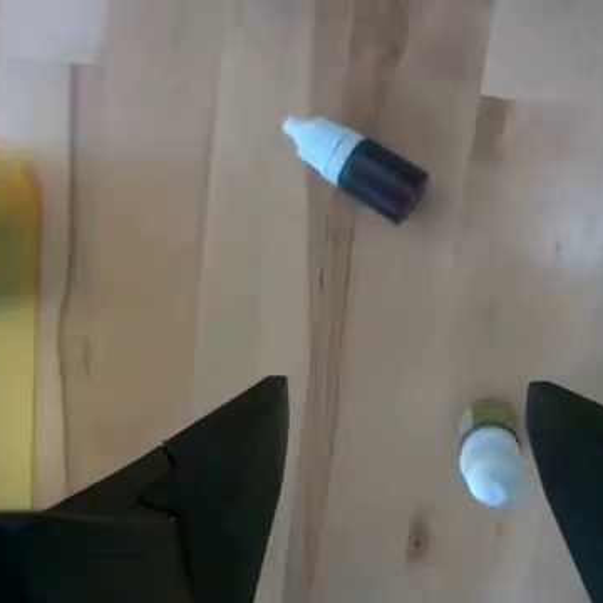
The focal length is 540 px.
the dark white-capped bottle @ (359,164) distance from lens = 0.16 metres
fingertips to the small white-capped bottle @ (484,456) along approach axis = 0.03 metres
sideways and up-down TCP shift to the small white-capped bottle @ (484,456) = 0.02 metres right / 0.04 metres down
